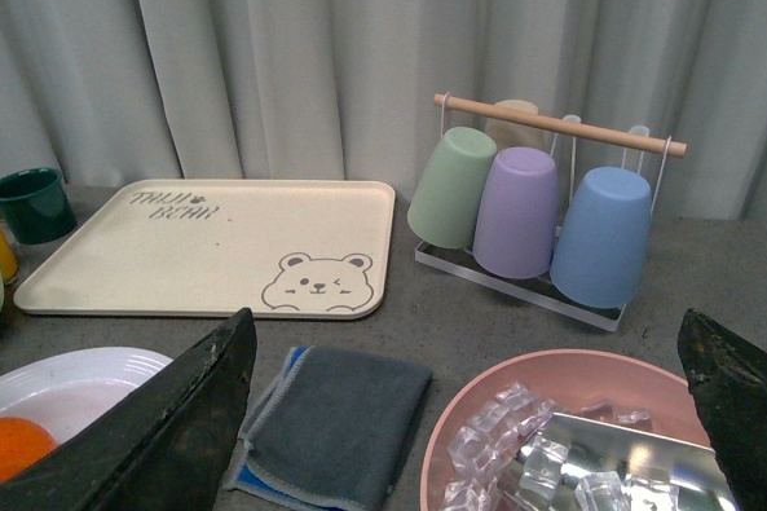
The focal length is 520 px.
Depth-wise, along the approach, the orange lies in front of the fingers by 13cm.
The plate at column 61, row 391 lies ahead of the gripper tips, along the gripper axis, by 20cm.
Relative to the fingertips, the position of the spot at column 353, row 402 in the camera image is lower.
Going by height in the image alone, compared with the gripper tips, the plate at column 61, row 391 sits lower.
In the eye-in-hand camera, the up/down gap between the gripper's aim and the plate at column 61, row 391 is 26cm down.
